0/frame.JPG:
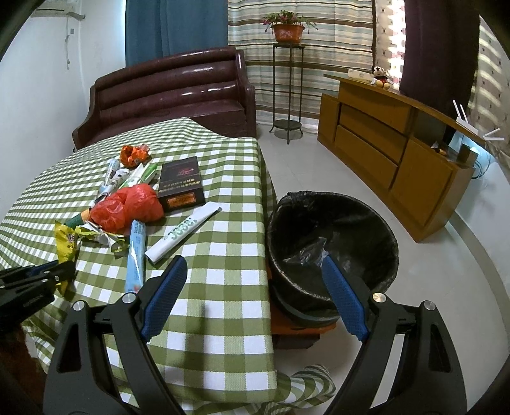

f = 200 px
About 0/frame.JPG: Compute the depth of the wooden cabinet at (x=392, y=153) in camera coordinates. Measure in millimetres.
roughly 915 millimetres

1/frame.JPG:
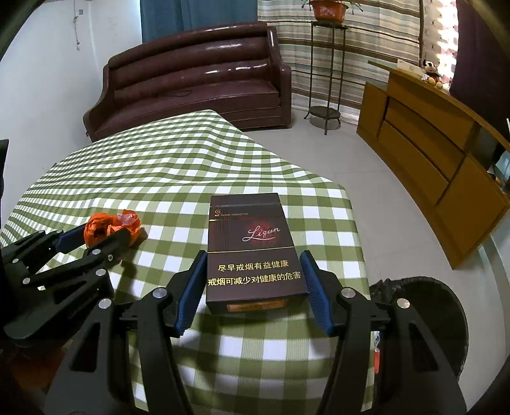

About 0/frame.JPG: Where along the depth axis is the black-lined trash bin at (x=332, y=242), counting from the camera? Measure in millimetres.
roughly 384 millimetres

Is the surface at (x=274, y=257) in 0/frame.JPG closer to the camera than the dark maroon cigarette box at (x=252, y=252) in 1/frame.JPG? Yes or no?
no

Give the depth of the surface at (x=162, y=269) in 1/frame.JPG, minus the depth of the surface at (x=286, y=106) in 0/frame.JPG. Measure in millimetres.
-1709 millimetres

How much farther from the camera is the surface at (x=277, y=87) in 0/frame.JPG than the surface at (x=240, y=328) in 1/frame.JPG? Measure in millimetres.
1663 millimetres

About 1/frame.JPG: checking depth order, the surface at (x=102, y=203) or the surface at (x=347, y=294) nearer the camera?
the surface at (x=347, y=294)

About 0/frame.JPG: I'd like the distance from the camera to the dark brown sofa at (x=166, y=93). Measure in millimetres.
roughly 1711 millimetres

